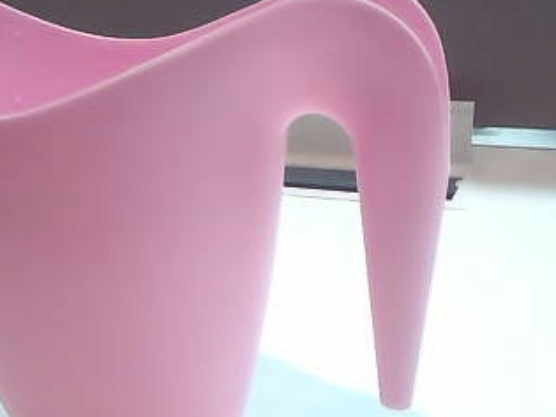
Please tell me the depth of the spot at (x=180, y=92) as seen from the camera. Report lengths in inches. 9.1 inches
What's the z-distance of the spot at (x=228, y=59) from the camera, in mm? 231 millimetres
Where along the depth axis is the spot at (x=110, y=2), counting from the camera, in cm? 82.8 centimetres
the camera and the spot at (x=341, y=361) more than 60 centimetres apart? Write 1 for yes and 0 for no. 0
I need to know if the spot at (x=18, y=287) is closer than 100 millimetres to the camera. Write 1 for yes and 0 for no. 0
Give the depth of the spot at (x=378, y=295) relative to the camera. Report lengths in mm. 287 millimetres
